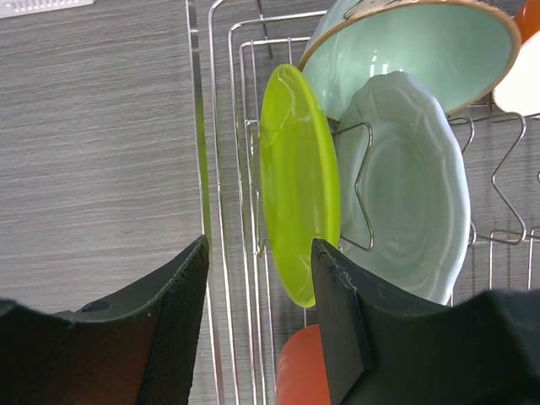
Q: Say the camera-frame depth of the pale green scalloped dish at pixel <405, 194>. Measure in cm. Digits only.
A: 18.1
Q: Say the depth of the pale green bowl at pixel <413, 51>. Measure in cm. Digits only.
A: 20.5
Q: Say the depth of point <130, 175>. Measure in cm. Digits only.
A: 30.9
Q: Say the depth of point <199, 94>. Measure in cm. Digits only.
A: 29.6
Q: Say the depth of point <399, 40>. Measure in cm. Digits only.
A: 20.0
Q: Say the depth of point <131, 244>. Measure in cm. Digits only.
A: 31.5
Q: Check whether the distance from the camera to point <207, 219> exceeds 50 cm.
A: nope
